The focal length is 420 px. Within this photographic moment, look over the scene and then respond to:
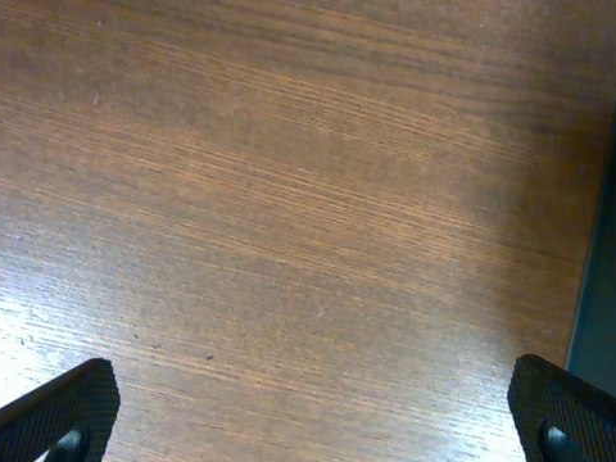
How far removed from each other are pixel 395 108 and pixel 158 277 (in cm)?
15.5

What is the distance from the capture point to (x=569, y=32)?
215 mm

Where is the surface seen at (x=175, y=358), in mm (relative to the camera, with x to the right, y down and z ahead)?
(-72, 69, 226)

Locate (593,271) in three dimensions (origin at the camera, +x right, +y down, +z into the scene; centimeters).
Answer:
(15.2, 2.1, 21.6)

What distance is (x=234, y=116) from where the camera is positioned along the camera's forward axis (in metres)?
0.219

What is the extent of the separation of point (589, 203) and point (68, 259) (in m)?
0.281

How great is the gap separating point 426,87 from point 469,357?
14.6 cm

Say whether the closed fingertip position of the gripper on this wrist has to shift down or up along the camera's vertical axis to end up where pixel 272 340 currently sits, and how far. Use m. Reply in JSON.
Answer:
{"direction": "down", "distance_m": 0.025}

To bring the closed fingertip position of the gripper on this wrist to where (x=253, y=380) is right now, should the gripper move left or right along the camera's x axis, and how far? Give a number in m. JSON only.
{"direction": "left", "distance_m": 0.031}

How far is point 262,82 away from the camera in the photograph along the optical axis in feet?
0.716

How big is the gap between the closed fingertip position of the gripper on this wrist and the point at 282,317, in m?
0.130

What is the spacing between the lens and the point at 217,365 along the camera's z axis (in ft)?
0.741

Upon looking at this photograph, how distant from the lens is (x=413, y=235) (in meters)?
0.221

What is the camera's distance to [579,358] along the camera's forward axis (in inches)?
8.50

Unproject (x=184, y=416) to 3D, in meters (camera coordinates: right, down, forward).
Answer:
(-0.068, 0.101, 0.228)

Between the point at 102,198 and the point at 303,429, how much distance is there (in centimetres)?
16.5

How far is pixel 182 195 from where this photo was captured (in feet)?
0.727

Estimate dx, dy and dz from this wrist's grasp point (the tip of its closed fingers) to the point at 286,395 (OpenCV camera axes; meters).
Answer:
(-0.013, 0.056, 0.131)

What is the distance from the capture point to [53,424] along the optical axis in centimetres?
7.4

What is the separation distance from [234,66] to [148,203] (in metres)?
0.085

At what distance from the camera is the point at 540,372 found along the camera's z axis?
3.25 inches

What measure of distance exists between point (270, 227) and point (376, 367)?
95mm
